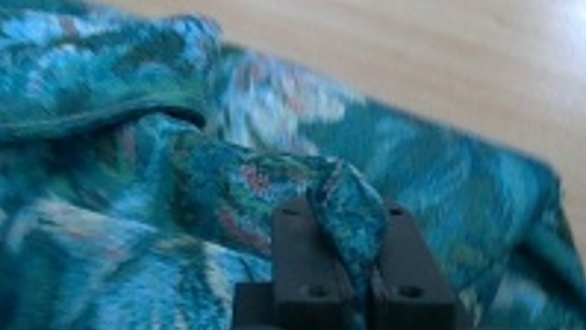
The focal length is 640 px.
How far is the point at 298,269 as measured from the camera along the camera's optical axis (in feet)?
0.274

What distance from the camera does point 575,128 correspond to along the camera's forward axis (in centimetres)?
22.6

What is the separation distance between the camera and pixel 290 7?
0.280 metres

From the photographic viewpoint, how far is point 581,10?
11.14 inches

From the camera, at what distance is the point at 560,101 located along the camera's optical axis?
0.776ft

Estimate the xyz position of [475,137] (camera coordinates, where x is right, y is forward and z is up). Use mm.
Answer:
(57, 203, 8)

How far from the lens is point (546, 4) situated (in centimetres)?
28.5

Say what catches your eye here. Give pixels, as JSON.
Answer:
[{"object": "garment", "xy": [25, 213]}]

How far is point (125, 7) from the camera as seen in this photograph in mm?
277

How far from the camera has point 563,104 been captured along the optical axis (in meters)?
0.235
